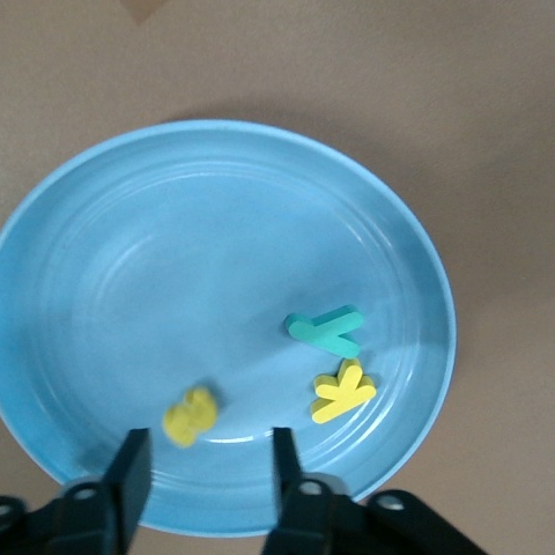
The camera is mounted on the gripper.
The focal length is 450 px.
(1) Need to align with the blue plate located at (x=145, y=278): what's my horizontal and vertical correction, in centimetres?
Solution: Translate 3.1 centimeters left and 6.1 centimeters up.
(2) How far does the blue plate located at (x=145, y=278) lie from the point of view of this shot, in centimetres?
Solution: That's 19.4 centimeters.
